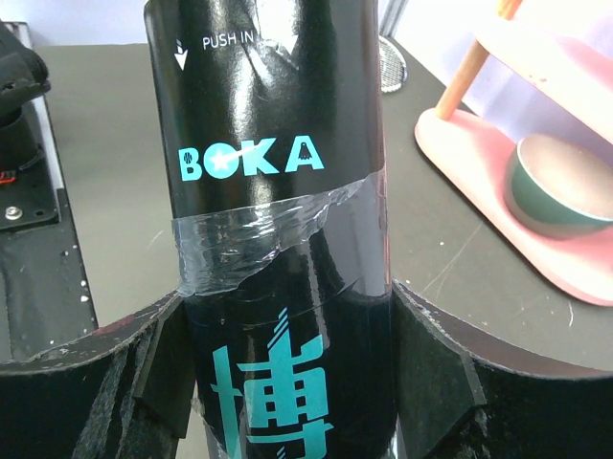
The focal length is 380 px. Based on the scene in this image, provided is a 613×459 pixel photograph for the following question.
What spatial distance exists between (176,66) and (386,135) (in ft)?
1.863

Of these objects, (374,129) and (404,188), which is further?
(404,188)

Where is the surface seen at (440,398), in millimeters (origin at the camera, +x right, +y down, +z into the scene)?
(33, 41, 91)

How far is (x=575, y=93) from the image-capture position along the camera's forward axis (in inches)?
15.87

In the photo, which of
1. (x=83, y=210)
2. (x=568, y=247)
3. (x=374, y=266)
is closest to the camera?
(x=374, y=266)

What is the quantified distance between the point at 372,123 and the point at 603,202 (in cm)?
53.1

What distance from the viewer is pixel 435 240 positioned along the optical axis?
0.491 m

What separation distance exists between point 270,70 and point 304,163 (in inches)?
0.84

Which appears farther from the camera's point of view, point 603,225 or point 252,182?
point 603,225

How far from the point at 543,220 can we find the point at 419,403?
453 mm

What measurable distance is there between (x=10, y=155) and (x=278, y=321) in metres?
0.422

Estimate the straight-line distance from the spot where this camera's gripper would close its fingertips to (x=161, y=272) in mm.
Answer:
268

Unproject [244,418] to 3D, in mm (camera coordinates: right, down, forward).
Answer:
(-16, 49, 98)

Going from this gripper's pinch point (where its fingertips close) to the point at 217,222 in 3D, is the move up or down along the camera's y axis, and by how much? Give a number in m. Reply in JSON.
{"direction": "up", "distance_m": 0.023}

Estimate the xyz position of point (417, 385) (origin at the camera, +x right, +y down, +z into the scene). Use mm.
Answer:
(32, 44, 108)

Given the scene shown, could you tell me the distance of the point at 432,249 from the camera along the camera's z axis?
481 mm

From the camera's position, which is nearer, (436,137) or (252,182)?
(252,182)

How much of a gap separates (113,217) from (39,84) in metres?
0.140

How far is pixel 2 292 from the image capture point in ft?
1.064

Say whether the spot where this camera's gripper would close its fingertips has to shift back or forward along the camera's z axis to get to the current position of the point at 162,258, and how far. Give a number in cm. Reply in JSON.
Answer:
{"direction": "forward", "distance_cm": 23.6}

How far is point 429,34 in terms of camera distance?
79.8 cm

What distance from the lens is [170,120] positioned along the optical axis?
3.45 inches

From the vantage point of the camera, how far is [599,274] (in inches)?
18.94

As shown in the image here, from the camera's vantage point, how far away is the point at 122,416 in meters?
0.077

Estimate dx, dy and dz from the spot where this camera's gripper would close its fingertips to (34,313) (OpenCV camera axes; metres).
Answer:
(-0.232, 0.050, 0.172)

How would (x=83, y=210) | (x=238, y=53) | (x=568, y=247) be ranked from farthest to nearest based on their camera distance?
(x=568, y=247) > (x=83, y=210) > (x=238, y=53)

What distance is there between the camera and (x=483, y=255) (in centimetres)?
49.5
